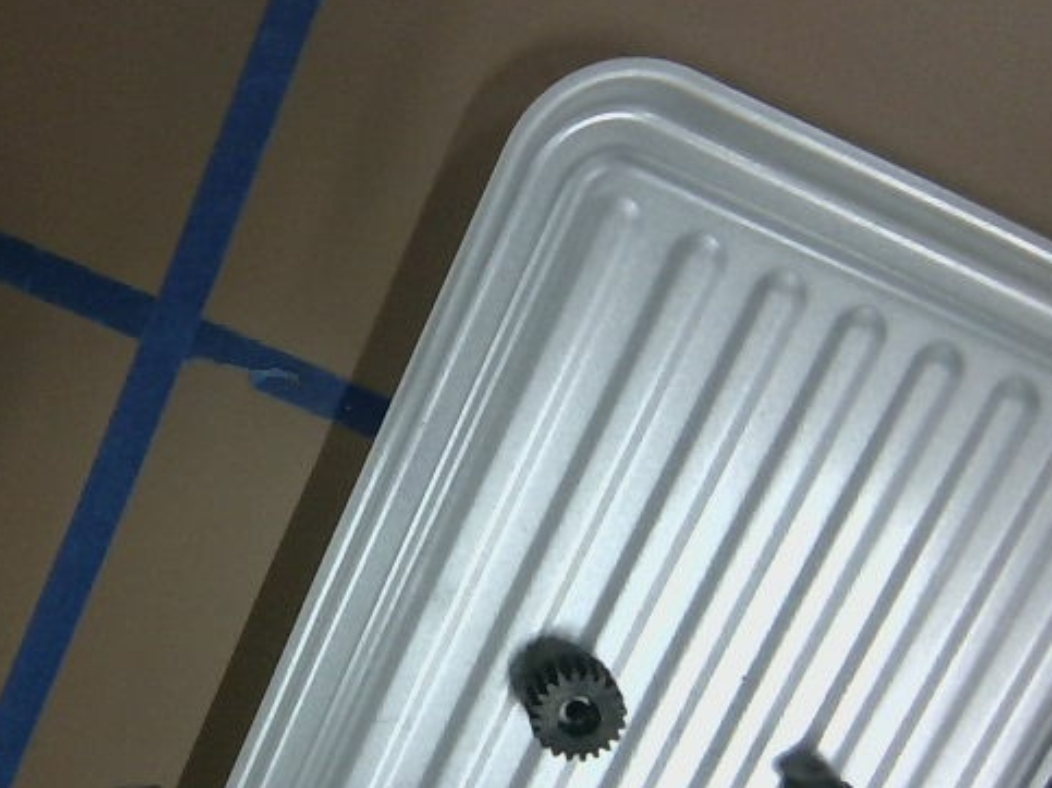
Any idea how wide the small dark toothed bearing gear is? around 0.8 in
